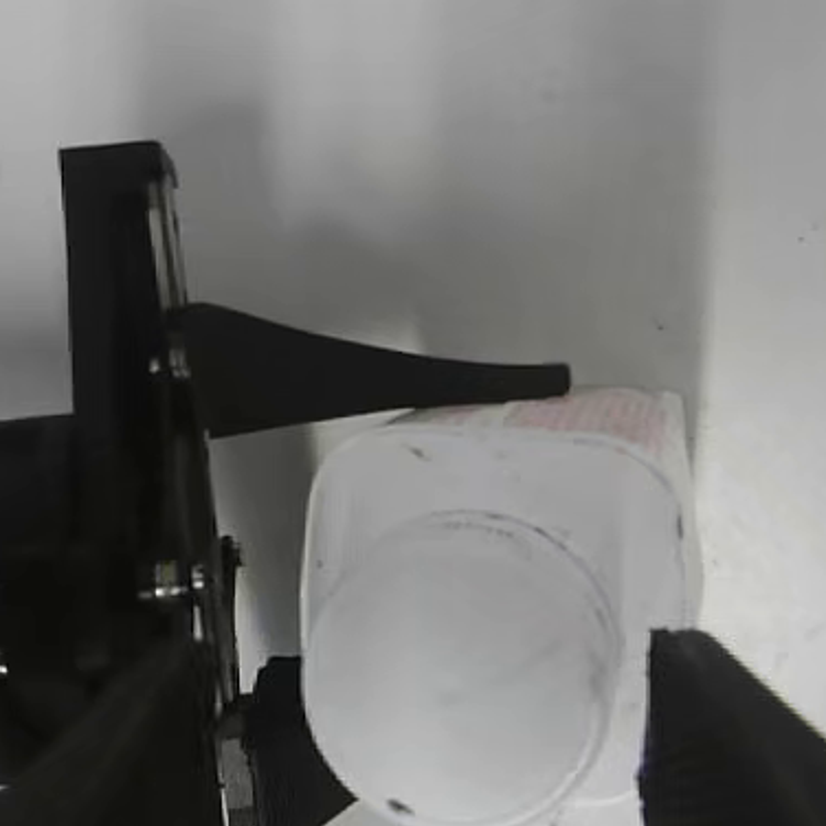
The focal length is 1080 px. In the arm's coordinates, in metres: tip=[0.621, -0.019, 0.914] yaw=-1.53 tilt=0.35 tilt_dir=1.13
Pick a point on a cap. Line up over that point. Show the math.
Cap: at (464, 671)
Going straight down, the gripper lands at: (437, 704)
Gap right in the image ≈ 0.003 m
Gap up in the image ≈ 0.004 m
Image right, in the arm's axes = (cos(yaw), sin(yaw)) = (cos(-1.53), sin(-1.53)) = (0.041, -0.999)
Image up, in the arm's axes = (-sin(yaw), cos(yaw)) = (0.999, 0.041)
Move = gap right · image right + gap up · image up = 0.003 · (0.041, -0.999) + 0.004 · (0.999, 0.041) = (0.004, -0.003) m
New position = tip + move = (0.621, -0.019) + (0.004, -0.003) = (0.625, -0.022) m
Distance to move = √(0.004² + (-0.003)²) = 0.005 m
Lined up before moving (within 0.02 m)? 0.005 < 0.02, so yes
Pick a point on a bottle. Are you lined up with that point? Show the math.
Bottle: at (493, 506)
Going straight down, the gripper lands at: (437, 704)
Gap right in the image ≈ 0.001 m
Gap up in the image ≈ 0.018 m
Image right, in the arm's axes = (cos(yaw), sin(yaw)) = (cos(-1.53), sin(-1.53)) = (0.041, -0.999)
Image up, in the arm's axes = (-sin(yaw), cos(yaw)) = (0.999, 0.041)
Move = gap right · image right + gap up · image up = 0.001 · (0.041, -0.999) + 0.018 · (0.999, 0.041) = (0.018, 0.000) m
New position = tip + move = (0.621, -0.019) + (0.018, 0.000) = (0.639, -0.019) m
Distance to move = √(0.018² + 0.000²) = 0.018 m
Lined up (within 0.02 m)? 0.018 < 0.02, so yes
